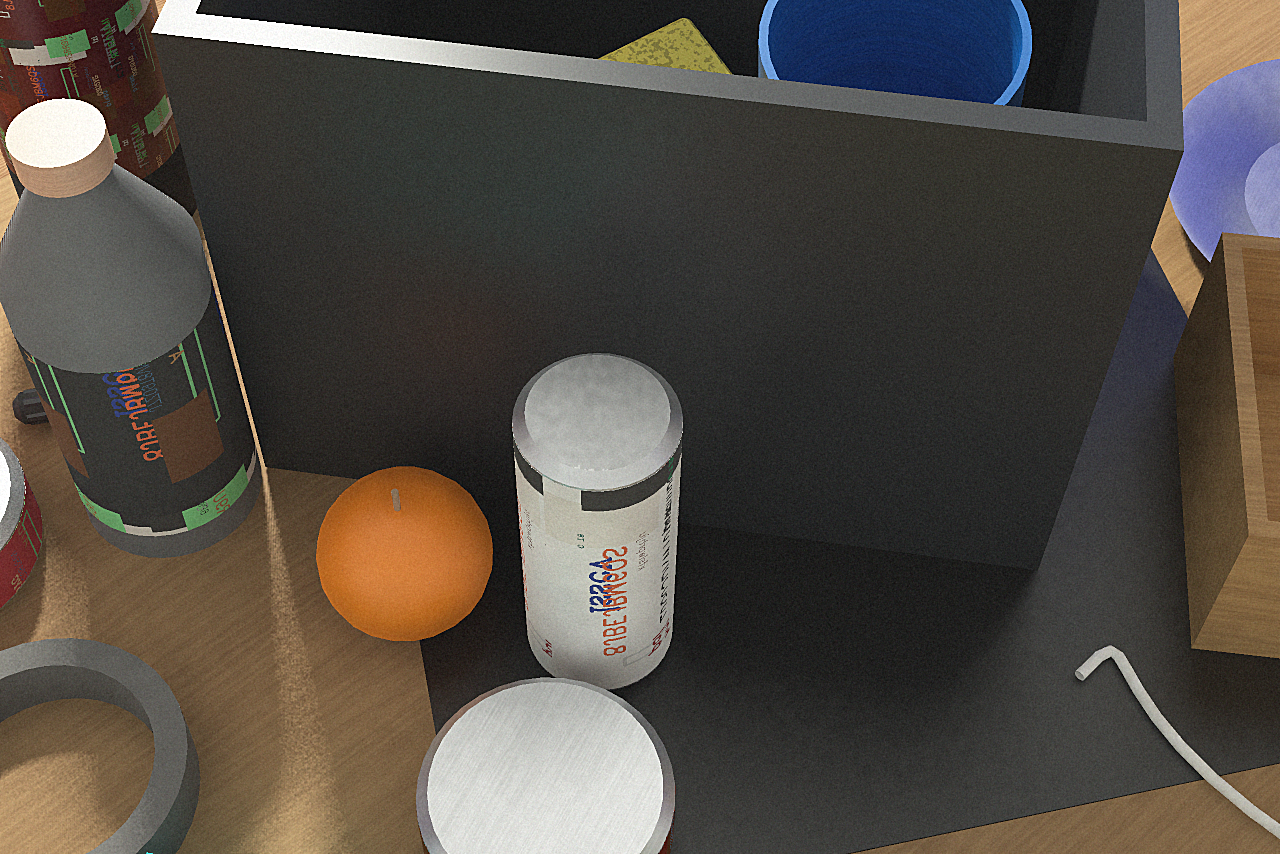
1. For this image, determine the depth of pixel (28, 254). Measure in cm. Round it.
58 cm.
2. For this image, determine the depth of pixel (180, 131). Measure in cm. Round it.
57 cm.
3. For this image, determine the depth of pixel (398, 460). Measure in cm. Round it.
70 cm.
4. For this image, determine the depth of the bottle at (124, 340). Measure in cm. Round it.
59 cm.
5. For this image, determine the depth of the can at (598, 516). Measure in cm. Round it.
56 cm.
6. For this image, determine the depth of pixel (1143, 748). Measure in cm. Round it.
64 cm.
